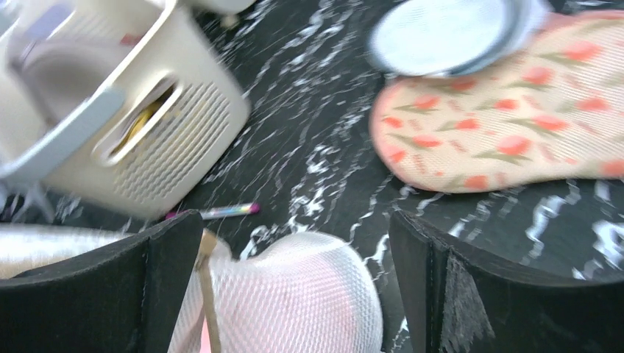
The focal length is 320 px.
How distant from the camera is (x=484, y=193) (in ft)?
1.09

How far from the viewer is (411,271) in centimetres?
11.7

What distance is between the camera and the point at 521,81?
0.34 meters

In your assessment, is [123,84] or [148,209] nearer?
[123,84]

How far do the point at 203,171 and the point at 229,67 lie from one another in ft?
0.69

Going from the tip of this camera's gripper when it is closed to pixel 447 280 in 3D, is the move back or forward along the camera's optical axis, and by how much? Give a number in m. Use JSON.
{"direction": "back", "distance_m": 0.061}

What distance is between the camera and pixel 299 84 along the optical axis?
482mm

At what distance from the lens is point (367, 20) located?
491 millimetres

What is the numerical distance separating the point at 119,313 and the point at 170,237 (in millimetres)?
36

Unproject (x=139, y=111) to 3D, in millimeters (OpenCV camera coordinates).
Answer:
(-182, -72, 333)

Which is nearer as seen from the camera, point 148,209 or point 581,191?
point 581,191

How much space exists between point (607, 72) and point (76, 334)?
0.45 metres

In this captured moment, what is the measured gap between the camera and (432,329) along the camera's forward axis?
0.326 feet

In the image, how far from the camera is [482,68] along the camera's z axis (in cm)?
33.2

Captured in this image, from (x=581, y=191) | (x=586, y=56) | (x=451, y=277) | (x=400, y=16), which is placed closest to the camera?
(x=451, y=277)

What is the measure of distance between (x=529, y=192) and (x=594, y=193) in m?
0.05

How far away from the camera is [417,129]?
354 mm

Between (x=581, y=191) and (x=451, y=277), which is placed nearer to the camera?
(x=451, y=277)

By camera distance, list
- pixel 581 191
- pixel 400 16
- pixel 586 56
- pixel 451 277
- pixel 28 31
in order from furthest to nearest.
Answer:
pixel 28 31 > pixel 400 16 > pixel 586 56 > pixel 581 191 > pixel 451 277

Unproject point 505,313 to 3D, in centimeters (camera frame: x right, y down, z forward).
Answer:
(3.8, 2.6, 6.2)

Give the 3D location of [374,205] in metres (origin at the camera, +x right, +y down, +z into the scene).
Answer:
(0.072, 0.029, 0.366)

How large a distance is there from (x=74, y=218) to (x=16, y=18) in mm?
315

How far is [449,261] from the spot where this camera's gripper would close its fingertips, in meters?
0.08

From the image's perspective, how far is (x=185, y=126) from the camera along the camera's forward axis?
15.31 inches

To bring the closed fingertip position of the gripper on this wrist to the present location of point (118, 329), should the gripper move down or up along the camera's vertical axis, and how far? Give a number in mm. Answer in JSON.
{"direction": "down", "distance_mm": 20}

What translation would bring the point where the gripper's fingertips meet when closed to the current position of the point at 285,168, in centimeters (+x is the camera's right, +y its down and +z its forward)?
(-2.8, -3.3, 27.8)

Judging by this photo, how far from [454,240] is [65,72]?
463 millimetres
